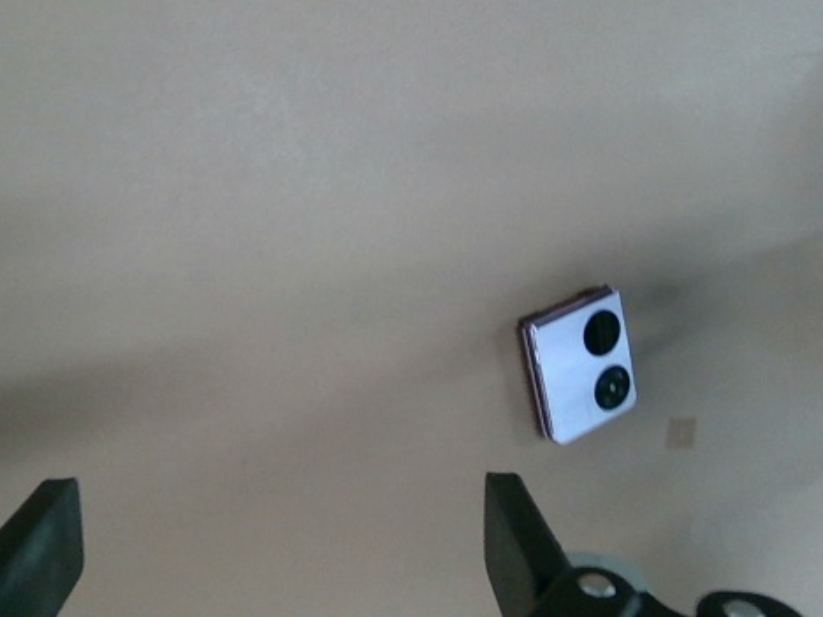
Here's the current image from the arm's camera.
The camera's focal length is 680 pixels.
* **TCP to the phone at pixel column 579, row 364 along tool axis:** 10.8 inches
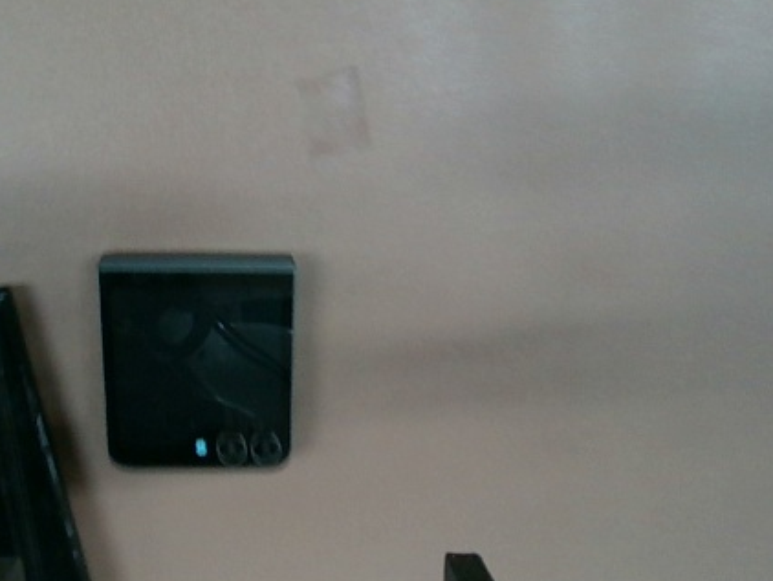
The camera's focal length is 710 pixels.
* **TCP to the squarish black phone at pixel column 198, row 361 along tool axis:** 4.2 inches
